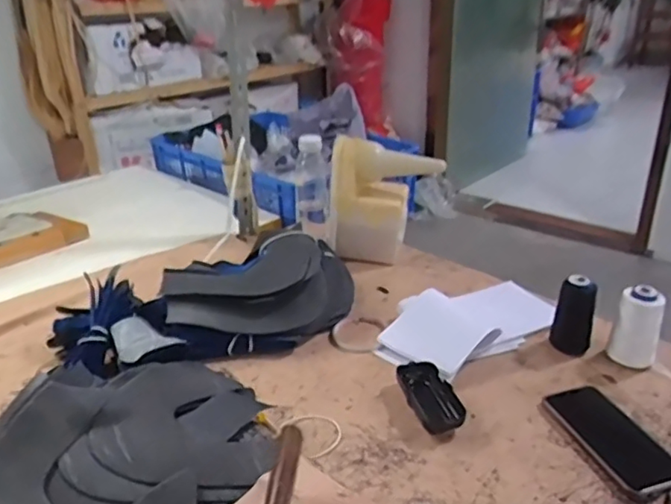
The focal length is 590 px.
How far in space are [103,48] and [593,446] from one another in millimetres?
2119

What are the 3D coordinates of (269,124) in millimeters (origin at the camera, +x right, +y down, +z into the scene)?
(-185, -359, 1665)

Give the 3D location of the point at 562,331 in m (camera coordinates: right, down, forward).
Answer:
(0.313, 0.109, 0.816)

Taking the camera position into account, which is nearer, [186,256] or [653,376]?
[653,376]

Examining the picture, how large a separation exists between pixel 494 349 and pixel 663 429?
0.693ft

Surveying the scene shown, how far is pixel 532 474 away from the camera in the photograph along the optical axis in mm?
612

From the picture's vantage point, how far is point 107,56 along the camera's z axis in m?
2.17

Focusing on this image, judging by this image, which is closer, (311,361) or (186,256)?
(311,361)

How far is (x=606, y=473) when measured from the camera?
2.001 feet

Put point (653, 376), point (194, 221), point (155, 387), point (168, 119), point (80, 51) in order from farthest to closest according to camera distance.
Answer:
point (168, 119), point (80, 51), point (194, 221), point (653, 376), point (155, 387)

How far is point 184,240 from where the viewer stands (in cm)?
111.0

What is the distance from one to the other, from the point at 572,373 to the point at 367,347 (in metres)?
0.26

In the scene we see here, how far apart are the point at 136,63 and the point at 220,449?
79.45 inches

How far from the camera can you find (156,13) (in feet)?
7.73

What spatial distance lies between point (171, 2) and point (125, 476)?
2271mm

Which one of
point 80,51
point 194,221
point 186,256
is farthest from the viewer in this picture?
point 80,51

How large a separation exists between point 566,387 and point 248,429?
38.4 cm

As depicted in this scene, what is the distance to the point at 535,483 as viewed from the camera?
60.2cm

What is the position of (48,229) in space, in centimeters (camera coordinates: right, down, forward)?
(-51.8, -4.1, 106.9)

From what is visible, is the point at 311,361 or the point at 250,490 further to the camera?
the point at 311,361

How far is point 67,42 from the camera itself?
6.785 feet

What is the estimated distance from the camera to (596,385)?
0.73 metres

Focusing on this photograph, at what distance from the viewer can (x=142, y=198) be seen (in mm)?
1210
